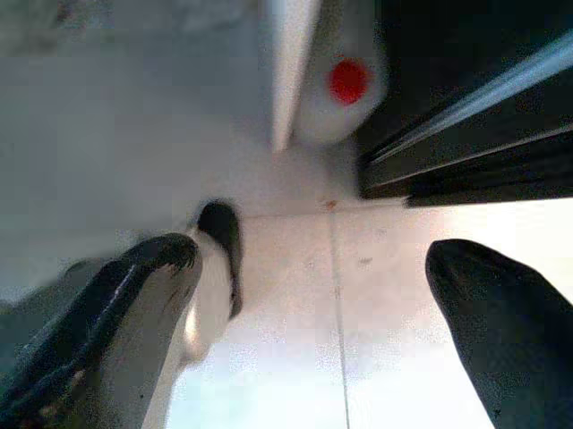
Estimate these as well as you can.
The red cap measures 4.2 centimetres across.
The z-distance from the camera to the red cap is 38.0 centimetres.
